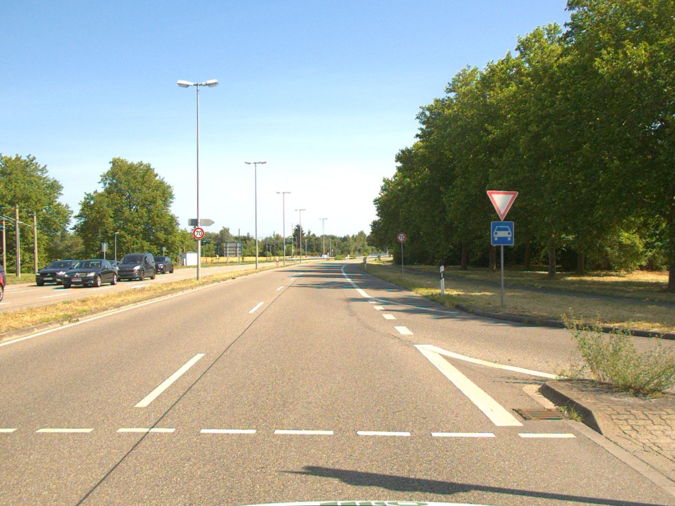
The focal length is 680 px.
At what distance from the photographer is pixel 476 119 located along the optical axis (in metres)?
47.2

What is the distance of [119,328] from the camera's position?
1435 cm

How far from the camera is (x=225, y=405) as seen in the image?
22.6ft

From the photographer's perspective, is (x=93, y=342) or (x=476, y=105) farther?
(x=476, y=105)

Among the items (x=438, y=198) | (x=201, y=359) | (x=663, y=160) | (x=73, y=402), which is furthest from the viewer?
(x=438, y=198)

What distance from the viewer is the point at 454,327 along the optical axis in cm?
1460

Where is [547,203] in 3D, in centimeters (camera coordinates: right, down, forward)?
(973, -219, 3157)

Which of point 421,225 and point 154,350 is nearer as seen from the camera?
point 154,350

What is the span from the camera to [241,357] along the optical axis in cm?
1023

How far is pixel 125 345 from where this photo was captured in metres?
11.6

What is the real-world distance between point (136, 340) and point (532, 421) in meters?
8.06

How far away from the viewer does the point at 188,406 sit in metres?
6.99

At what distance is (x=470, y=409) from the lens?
6.83 m

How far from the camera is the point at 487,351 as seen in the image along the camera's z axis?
427 inches

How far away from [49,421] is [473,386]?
460cm

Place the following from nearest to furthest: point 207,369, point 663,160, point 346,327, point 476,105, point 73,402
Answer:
point 73,402 → point 207,369 → point 346,327 → point 663,160 → point 476,105

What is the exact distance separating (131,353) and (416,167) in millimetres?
54012

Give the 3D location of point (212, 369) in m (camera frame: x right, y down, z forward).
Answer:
(-1.68, 1.49, 9.18)

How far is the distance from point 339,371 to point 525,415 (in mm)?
2912

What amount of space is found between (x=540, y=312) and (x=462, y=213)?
32450mm

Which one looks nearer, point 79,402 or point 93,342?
point 79,402

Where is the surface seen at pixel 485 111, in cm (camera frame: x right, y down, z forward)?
(973, -885, 4465)

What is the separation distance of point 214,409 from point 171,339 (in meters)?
6.02
